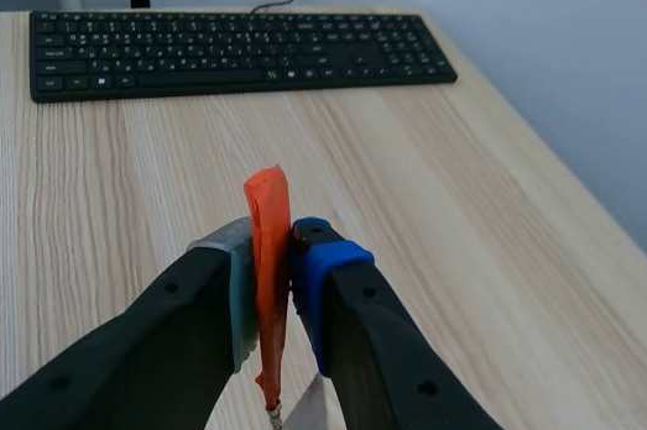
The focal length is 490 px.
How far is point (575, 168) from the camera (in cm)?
70.1
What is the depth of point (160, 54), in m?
0.443
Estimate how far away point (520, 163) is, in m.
0.469
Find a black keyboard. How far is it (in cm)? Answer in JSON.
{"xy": [90, 56], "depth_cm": 42.3}
